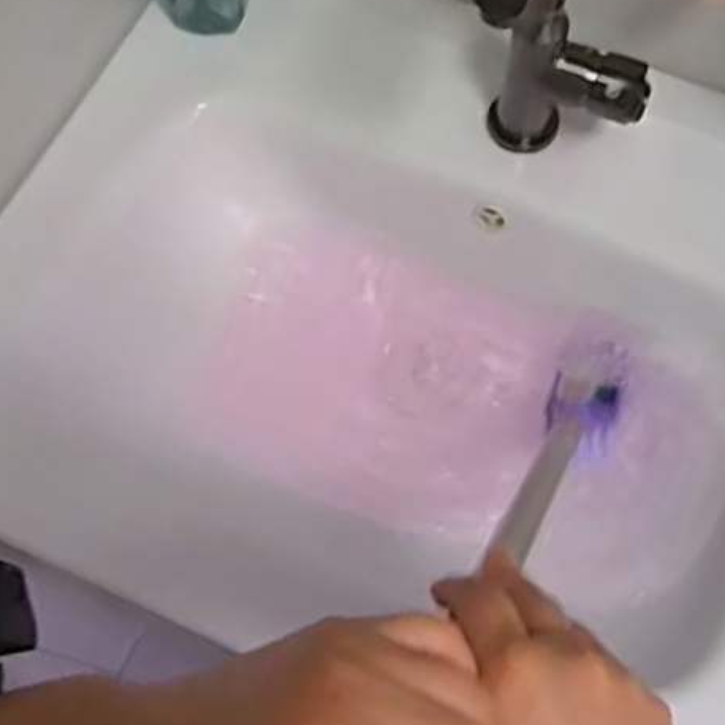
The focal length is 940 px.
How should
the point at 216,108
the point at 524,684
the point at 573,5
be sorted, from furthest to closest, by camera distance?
the point at 216,108 → the point at 573,5 → the point at 524,684

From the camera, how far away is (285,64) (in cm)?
73.0

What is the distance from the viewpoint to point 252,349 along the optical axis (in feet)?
2.490

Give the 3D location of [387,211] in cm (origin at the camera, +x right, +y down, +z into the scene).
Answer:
(2.0, -12.0, 74.7)

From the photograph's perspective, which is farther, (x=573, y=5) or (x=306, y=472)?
(x=306, y=472)

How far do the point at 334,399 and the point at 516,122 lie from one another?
0.257 metres

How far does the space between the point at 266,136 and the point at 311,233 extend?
8.2 cm

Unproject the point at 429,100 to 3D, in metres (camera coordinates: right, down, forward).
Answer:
(0.052, -0.202, 0.725)

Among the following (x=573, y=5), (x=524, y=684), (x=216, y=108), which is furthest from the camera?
(x=216, y=108)

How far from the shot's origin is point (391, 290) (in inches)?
29.72

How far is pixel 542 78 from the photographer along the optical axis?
1.931 ft

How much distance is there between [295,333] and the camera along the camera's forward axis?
761 millimetres

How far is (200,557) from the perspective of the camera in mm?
662

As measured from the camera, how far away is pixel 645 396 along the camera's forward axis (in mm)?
678

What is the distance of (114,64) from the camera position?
0.714 meters

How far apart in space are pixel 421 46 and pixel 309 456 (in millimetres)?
333

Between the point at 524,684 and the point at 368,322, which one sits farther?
the point at 368,322

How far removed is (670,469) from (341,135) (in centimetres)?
35.3

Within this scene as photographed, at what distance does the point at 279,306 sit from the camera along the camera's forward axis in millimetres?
760

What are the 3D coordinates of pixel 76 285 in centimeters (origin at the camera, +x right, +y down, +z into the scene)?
(-21.3, -5.7, 70.5)

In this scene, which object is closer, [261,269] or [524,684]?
[524,684]

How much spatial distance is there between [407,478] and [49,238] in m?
0.323

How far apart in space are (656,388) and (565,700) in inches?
16.71
